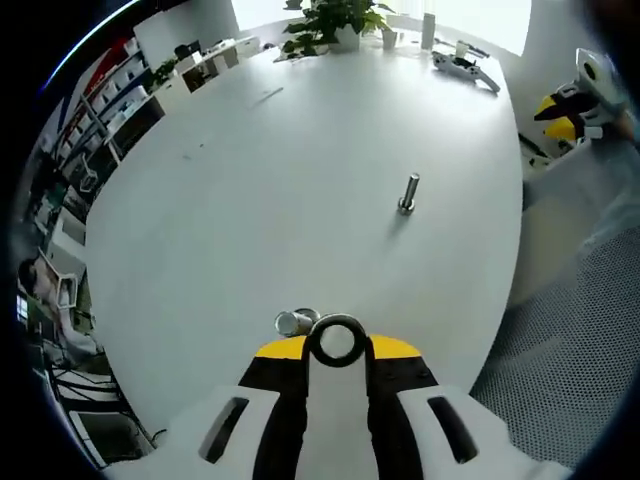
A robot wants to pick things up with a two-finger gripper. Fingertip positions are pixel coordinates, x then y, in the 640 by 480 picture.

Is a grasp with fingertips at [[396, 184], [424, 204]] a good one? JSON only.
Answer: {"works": true}

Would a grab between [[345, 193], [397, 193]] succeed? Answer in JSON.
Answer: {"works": false, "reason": "misses"}

